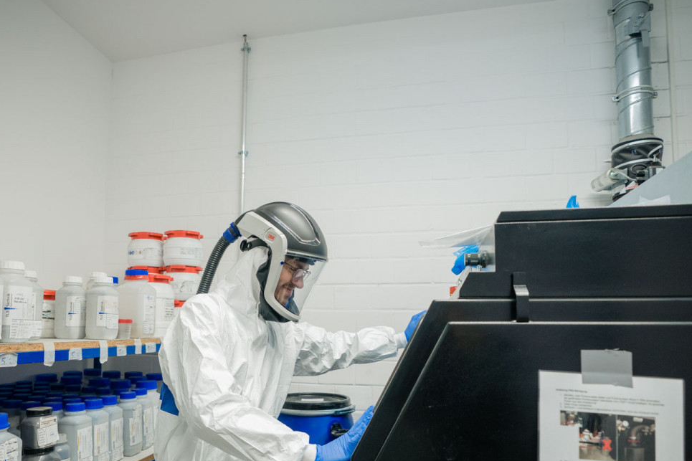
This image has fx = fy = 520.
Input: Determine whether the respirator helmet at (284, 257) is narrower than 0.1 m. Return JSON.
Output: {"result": false}
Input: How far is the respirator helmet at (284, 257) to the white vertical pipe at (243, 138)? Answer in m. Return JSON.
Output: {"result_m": 1.00}
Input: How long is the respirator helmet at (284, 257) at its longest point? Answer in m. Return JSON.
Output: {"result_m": 0.31}
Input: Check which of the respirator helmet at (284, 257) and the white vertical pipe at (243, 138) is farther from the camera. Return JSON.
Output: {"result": "white vertical pipe"}
